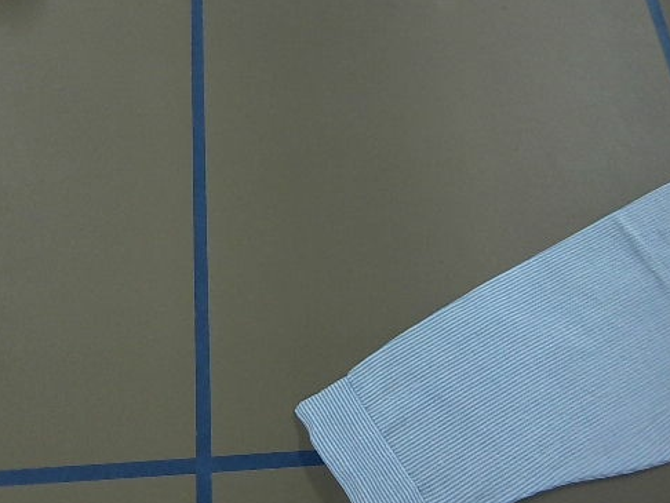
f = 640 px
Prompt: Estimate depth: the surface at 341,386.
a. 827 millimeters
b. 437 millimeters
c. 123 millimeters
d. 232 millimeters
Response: b

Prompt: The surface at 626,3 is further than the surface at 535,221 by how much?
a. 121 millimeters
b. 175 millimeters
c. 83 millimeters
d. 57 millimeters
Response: c

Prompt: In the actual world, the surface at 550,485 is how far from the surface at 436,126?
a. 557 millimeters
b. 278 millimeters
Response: b

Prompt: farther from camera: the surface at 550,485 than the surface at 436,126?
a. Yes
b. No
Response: b

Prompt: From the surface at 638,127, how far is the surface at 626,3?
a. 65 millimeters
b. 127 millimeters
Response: b

